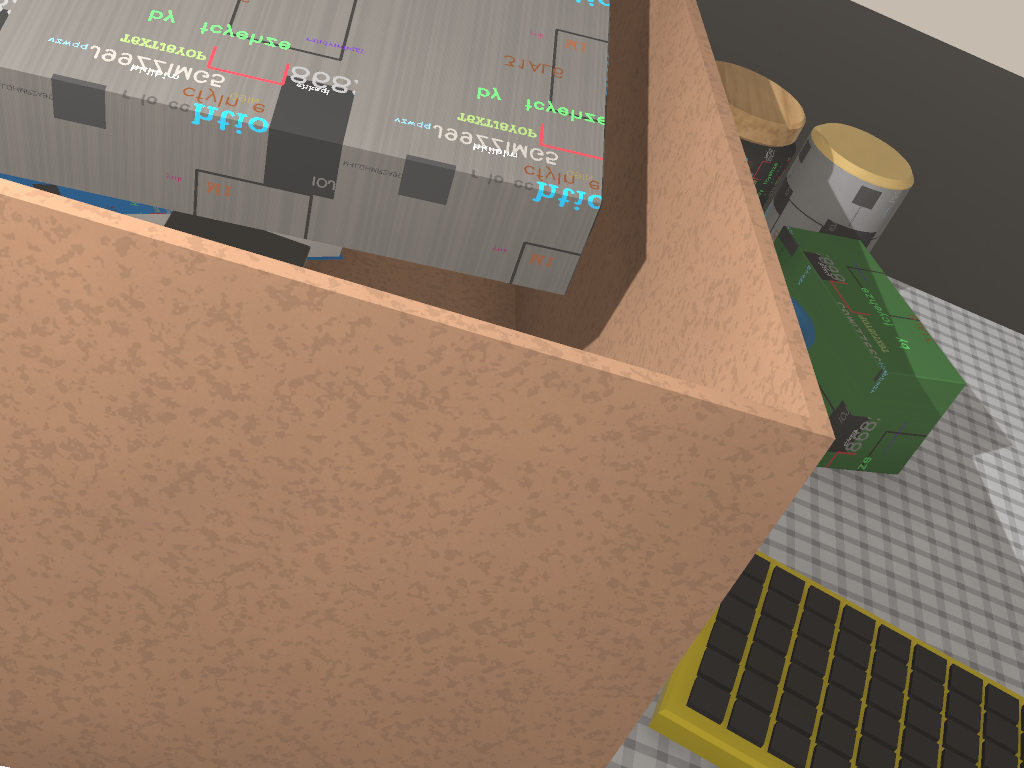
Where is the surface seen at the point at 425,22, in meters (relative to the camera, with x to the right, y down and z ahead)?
(-0.035, -0.145, 0.497)

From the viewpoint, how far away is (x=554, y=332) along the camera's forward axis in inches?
24.22

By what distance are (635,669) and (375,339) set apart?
0.473 feet

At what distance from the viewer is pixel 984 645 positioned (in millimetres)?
643

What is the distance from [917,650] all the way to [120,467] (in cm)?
41.2

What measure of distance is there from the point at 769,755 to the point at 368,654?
21.6 cm

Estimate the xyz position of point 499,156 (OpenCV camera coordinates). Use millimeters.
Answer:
(-5, -84, 460)

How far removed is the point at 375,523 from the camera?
0.341 metres

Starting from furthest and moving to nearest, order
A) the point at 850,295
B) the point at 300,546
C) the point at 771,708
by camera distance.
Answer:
1. the point at 850,295
2. the point at 771,708
3. the point at 300,546

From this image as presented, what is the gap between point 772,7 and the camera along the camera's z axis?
4562 millimetres

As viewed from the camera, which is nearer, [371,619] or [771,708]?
[371,619]

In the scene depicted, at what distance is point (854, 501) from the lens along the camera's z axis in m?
0.700

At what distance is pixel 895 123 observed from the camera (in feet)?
13.352

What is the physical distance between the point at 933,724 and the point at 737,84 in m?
0.369

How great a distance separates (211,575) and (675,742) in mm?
246

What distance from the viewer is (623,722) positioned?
397 millimetres

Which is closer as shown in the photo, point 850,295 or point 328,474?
point 328,474

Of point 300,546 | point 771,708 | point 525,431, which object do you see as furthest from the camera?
point 771,708

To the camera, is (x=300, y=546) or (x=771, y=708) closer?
(x=300, y=546)

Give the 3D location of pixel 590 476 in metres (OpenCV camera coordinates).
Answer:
(0.021, 0.025, 0.330)

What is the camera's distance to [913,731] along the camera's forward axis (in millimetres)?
551

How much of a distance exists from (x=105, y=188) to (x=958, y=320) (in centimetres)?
66.8

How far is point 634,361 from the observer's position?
0.481 metres
